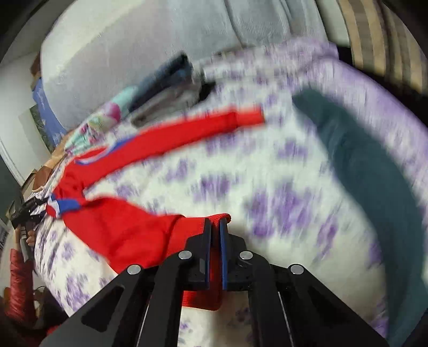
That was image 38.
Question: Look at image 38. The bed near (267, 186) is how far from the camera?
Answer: 166 millimetres

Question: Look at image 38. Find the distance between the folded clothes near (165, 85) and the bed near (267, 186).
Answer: 435 millimetres

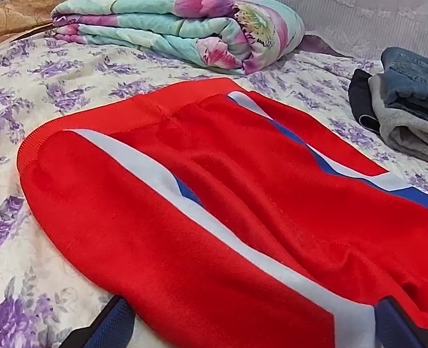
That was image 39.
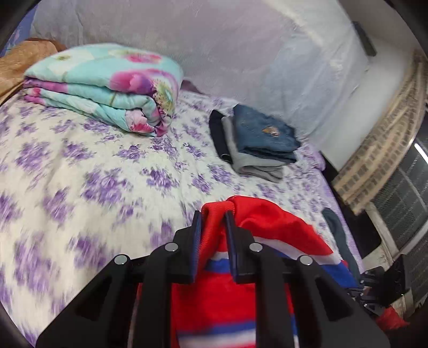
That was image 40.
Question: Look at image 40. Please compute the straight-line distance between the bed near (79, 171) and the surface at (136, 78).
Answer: 205 millimetres

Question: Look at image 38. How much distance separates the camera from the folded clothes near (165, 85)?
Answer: 416 millimetres

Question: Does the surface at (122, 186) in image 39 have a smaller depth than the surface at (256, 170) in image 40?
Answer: Yes

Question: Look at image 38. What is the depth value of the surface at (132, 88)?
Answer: 739 millimetres

